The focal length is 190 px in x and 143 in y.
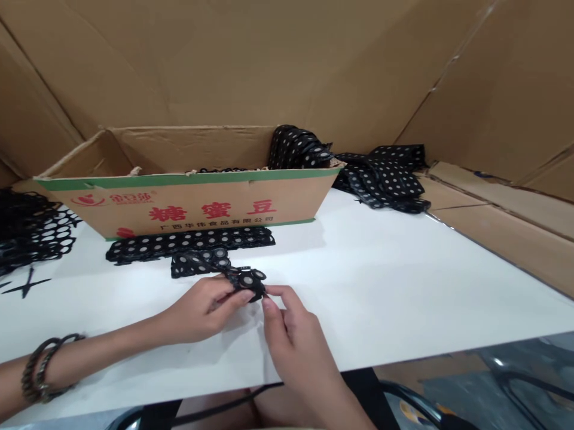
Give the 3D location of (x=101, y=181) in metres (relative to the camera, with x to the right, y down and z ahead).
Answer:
(-0.228, -0.056, 0.189)

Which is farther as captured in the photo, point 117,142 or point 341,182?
point 341,182

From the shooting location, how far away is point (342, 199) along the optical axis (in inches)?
20.25

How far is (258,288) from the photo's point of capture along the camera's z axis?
8.31 inches

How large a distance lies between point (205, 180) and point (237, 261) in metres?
0.178

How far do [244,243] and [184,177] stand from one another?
17.8 centimetres

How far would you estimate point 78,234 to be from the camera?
28.2 centimetres

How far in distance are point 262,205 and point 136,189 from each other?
0.615 feet

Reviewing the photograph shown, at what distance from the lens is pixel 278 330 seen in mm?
186

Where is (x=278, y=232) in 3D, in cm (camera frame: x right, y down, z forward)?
(-1.9, 4.6, 37.3)

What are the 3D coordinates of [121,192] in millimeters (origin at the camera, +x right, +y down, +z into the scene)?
(-220, -41, 211)

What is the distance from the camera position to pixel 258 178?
259 mm

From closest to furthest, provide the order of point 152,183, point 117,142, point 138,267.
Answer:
point 152,183, point 138,267, point 117,142

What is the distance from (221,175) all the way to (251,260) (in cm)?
18.5

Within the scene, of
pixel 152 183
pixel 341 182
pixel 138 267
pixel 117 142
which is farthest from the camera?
pixel 341 182

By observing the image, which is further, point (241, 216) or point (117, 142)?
point (117, 142)

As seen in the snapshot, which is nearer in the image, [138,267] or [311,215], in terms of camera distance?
[138,267]

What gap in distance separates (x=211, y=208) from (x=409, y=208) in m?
0.433

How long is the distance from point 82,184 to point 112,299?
0.675 ft

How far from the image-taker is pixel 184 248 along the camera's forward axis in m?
0.287

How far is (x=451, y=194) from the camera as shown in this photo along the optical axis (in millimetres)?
592

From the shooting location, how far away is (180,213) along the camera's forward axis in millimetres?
272

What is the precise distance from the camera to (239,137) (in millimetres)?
454
